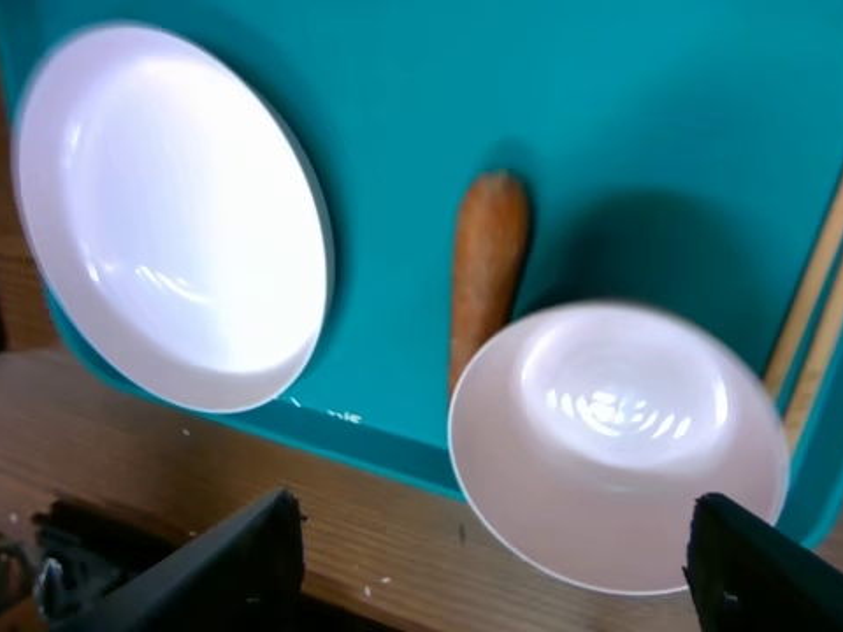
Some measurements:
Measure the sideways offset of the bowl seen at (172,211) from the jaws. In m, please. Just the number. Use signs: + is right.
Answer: -0.165
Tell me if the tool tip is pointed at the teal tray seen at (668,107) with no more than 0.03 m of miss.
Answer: No.
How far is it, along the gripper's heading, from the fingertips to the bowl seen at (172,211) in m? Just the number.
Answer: 0.211
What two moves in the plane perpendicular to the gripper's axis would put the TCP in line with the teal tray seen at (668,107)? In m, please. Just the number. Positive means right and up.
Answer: [0.062, 0.054]
